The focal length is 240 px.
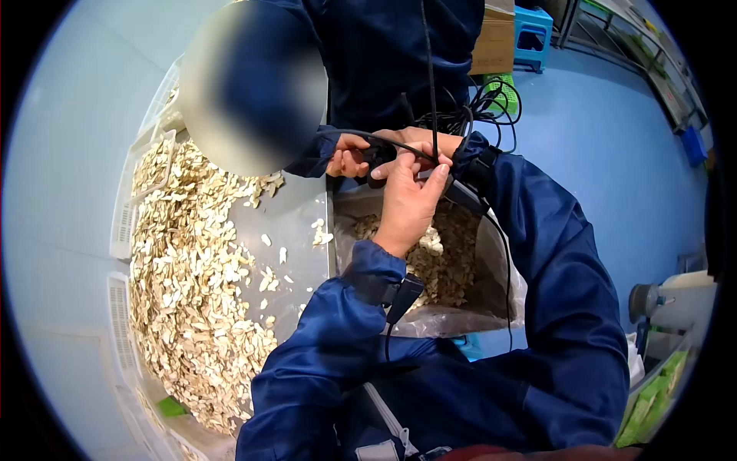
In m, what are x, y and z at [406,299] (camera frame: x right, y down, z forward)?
(0.058, 0.100, 0.291)

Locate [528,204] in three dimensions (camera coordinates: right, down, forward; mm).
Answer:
(206, -22, 241)

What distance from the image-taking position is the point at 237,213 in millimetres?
577

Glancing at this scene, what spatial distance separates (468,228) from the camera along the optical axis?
855 millimetres

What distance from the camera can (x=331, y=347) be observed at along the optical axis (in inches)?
9.40

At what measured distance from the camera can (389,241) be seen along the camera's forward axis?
0.893 feet

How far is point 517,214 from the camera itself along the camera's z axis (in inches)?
9.73

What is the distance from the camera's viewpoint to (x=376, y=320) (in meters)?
0.268

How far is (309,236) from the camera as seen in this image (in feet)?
1.663

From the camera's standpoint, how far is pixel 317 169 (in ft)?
1.436

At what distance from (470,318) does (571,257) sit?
1.049 ft

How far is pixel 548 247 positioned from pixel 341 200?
0.560 meters

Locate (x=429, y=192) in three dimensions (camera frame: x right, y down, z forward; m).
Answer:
(0.081, -0.036, 0.273)

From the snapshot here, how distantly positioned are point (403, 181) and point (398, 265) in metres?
0.098

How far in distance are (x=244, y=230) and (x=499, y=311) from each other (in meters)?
0.683

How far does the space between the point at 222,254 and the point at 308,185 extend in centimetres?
30.6

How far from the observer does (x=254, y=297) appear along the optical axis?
0.514 m

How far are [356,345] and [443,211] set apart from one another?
0.683 m
